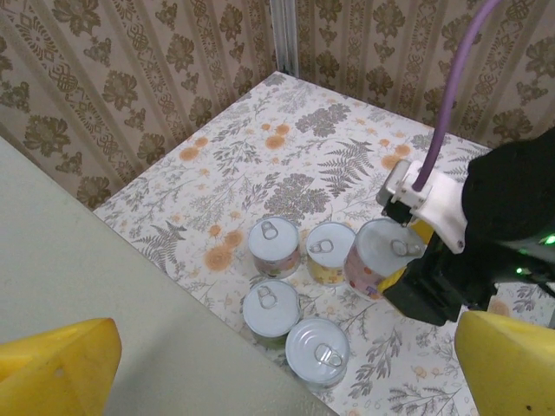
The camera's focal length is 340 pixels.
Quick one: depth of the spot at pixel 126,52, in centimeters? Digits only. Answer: 56.9
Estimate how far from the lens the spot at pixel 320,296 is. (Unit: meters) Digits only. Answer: 0.492
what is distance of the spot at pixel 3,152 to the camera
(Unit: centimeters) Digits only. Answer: 20.1
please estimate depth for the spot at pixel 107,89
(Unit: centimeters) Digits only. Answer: 57.2
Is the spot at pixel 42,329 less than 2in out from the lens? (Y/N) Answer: N
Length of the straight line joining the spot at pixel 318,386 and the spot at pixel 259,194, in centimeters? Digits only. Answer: 33.1
